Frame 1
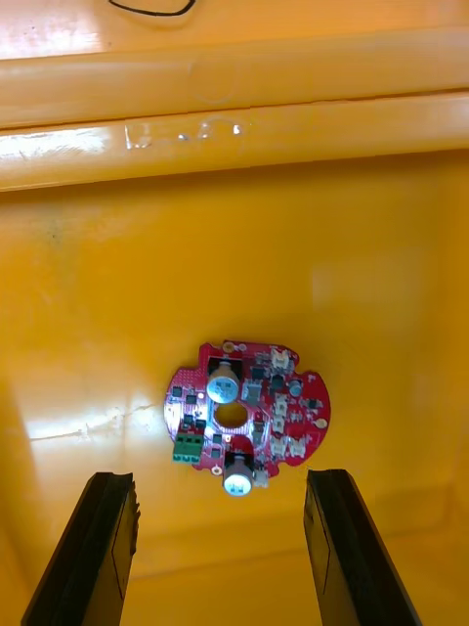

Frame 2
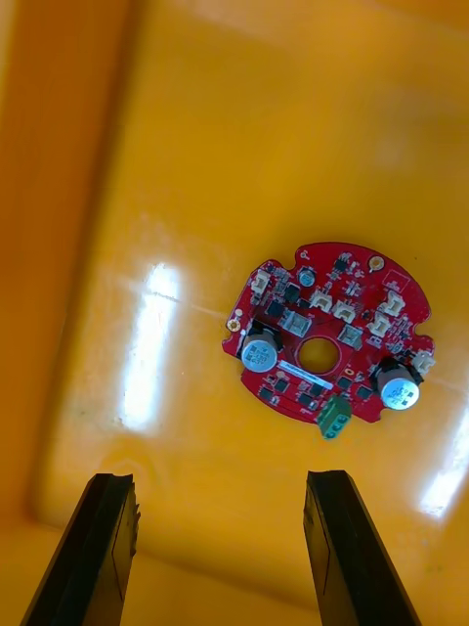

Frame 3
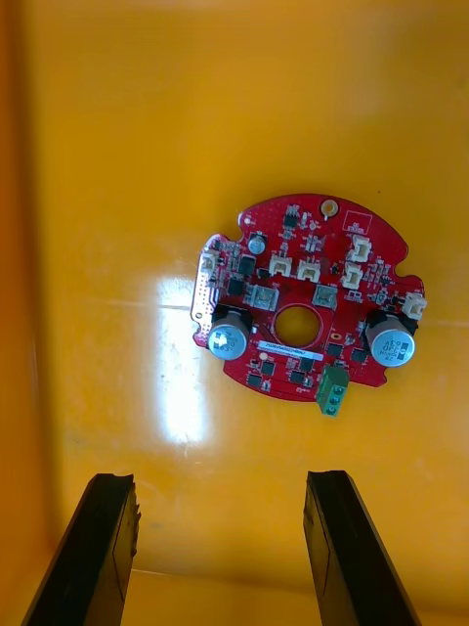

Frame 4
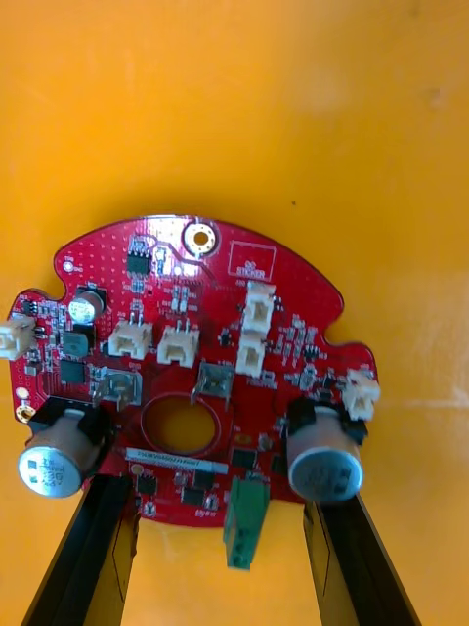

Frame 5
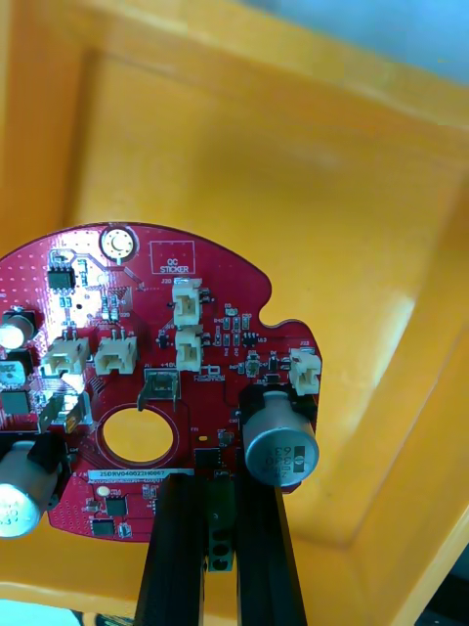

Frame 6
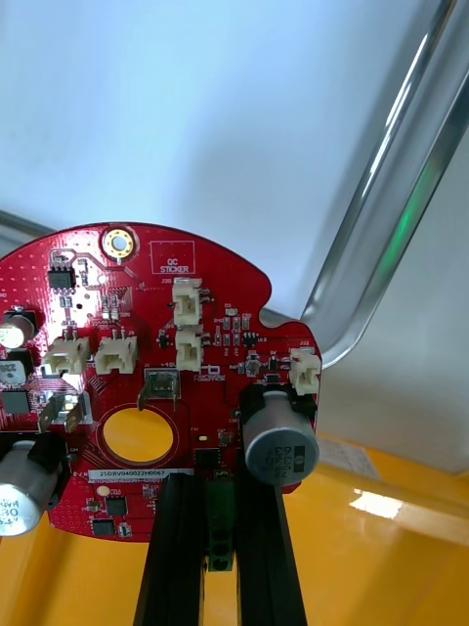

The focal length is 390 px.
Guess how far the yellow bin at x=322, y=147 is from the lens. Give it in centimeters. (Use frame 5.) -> 21.4 centimetres.
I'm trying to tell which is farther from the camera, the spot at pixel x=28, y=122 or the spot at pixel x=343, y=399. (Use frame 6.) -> That's the spot at pixel x=343, y=399.
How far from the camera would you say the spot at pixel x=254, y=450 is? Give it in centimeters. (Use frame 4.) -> It's about 10.0 centimetres away.
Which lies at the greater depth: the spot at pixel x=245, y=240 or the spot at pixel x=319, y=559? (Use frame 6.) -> That's the spot at pixel x=319, y=559.
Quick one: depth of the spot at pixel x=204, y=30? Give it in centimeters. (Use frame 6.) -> I'd say 17.8 centimetres.
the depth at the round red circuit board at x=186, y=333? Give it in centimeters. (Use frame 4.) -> About 8.7 centimetres from the camera.
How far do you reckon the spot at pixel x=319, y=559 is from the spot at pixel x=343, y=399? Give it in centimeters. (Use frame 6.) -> The distance is about 12.7 centimetres.
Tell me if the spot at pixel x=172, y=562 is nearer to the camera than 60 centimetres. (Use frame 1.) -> Yes.
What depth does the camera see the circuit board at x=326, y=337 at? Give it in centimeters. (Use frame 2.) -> 17.7 centimetres, roughly.
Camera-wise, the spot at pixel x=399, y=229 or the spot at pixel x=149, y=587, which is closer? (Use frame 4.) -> The spot at pixel x=399, y=229 is closer.
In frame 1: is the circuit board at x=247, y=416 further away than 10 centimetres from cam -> Yes.
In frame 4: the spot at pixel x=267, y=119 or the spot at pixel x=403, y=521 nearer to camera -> The spot at pixel x=267, y=119 is closest.
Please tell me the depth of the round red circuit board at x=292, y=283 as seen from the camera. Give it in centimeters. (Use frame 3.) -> Maybe 15.5 centimetres.
